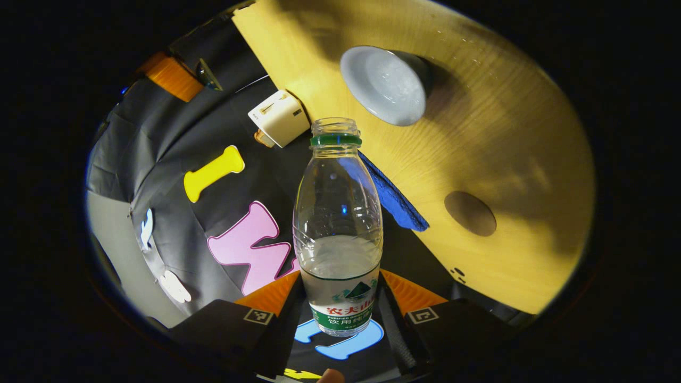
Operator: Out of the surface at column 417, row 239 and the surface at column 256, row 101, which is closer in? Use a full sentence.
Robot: The nearer to the camera, of the surface at column 417, row 239 and the surface at column 256, row 101, is the surface at column 417, row 239.
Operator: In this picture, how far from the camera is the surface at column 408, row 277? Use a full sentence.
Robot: The camera is separated from the surface at column 408, row 277 by 487 millimetres.
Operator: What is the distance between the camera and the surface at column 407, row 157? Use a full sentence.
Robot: The camera is separated from the surface at column 407, row 157 by 257 millimetres.
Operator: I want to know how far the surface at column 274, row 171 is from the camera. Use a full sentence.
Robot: Looking through the camera, the surface at column 274, row 171 is about 585 millimetres away.
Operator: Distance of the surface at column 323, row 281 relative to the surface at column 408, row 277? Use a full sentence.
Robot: The distance from the surface at column 408, row 277 to the surface at column 323, row 281 is 522 millimetres.
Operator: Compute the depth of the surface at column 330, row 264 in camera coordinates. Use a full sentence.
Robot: The distance between the lens and the surface at column 330, row 264 is 93 millimetres.
